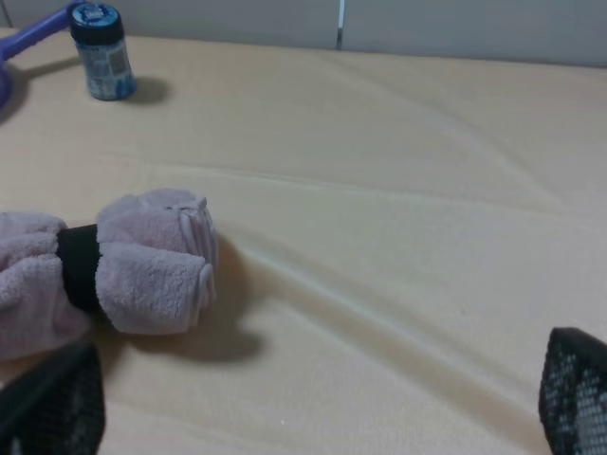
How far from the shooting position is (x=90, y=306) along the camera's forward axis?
1.304 feet

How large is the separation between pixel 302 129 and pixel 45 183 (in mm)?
242

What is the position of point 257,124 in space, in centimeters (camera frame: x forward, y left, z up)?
(58.1, 4.8, 10.4)

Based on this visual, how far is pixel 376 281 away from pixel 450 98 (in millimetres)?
265

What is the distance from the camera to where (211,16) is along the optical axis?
2.200 ft

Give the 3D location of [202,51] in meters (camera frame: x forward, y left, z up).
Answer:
(0.661, 0.117, 0.201)

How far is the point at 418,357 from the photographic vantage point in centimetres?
41.6

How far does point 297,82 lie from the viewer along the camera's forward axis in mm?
631

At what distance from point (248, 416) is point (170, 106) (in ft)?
1.12

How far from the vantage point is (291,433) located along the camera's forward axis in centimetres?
37.7

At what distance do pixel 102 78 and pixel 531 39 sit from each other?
46.9 cm

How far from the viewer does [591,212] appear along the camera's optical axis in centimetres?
51.9

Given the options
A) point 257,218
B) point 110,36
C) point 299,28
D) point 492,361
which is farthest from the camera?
point 299,28

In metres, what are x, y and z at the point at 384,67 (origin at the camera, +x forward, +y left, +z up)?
(0.656, -0.089, 0.181)

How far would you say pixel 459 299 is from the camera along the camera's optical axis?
451 millimetres

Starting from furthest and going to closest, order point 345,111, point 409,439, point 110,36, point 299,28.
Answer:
point 299,28 > point 345,111 > point 110,36 > point 409,439

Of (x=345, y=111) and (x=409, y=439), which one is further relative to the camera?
(x=345, y=111)

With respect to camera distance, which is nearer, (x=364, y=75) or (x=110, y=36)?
(x=110, y=36)

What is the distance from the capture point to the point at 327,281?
17.96 inches

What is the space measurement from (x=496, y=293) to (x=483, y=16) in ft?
1.14

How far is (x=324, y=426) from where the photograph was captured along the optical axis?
1.250ft

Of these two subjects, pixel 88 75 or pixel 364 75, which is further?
pixel 364 75

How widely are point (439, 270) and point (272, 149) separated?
199 millimetres
